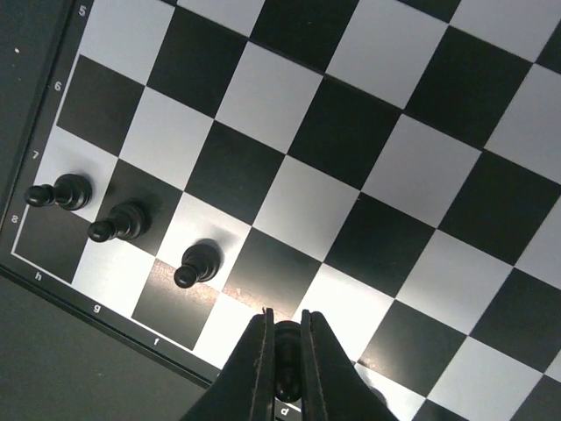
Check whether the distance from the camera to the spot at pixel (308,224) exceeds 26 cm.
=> No
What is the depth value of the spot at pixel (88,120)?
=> 14.2 cm
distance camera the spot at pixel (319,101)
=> 12.7 cm
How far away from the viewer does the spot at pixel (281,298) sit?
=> 14.0 cm
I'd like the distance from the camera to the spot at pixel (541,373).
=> 13.0 cm
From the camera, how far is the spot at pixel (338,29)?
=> 12.3 cm
